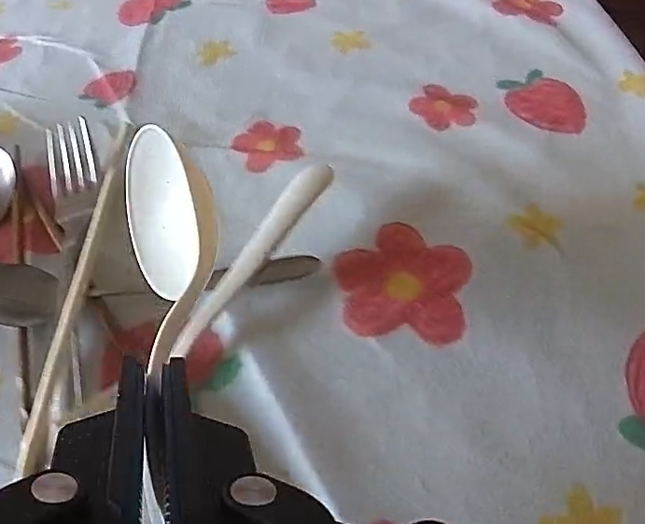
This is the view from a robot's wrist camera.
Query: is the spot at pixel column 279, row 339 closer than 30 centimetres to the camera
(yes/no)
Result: yes
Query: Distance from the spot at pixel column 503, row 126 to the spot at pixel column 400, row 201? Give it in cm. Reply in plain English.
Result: The Euclidean distance from the spot at pixel column 400, row 201 to the spot at pixel column 503, row 126 measures 7.7 centimetres.
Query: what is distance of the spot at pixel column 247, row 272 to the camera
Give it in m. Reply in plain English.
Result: From the lens, the spot at pixel column 247, row 272 is about 0.217 metres away.
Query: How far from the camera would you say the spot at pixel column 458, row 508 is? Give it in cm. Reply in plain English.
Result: The depth of the spot at pixel column 458, row 508 is 17.5 centimetres.
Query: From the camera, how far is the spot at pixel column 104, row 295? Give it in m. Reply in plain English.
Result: Looking through the camera, the spot at pixel column 104, row 295 is about 0.221 metres away.
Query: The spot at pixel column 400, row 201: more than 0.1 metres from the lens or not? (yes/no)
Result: yes
